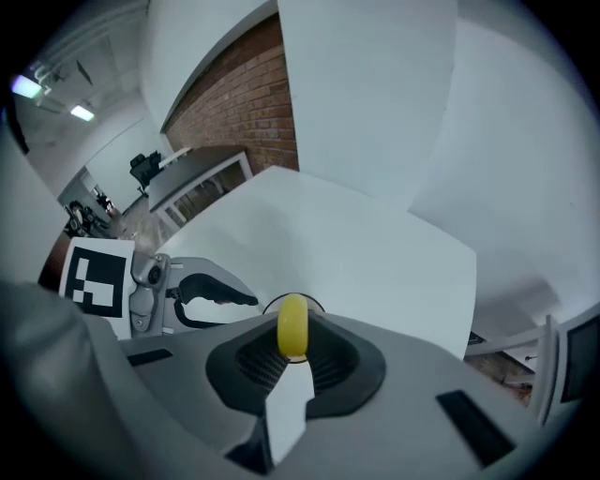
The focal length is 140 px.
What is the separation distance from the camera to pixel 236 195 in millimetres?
473

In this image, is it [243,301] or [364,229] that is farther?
[364,229]

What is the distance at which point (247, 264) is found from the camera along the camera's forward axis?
30.1cm

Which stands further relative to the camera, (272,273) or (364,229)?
(364,229)

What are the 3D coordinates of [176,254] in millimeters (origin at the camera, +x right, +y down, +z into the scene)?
(-366, 40, 342)

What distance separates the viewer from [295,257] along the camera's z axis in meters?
0.300

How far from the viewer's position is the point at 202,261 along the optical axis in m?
0.151

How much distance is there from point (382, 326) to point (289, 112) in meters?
0.832

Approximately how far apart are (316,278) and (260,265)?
0.122 meters

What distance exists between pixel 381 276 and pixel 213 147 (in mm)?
1679

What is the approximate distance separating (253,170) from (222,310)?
112.1cm

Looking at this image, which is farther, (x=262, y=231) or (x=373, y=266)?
(x=262, y=231)

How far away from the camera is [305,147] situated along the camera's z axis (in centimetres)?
42.8

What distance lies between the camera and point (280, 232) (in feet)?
1.130

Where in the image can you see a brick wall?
(234, 84)

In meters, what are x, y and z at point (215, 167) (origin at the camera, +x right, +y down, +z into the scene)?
(-0.580, -0.500, 0.819)

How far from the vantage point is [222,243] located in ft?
1.136

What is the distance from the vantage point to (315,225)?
345 mm
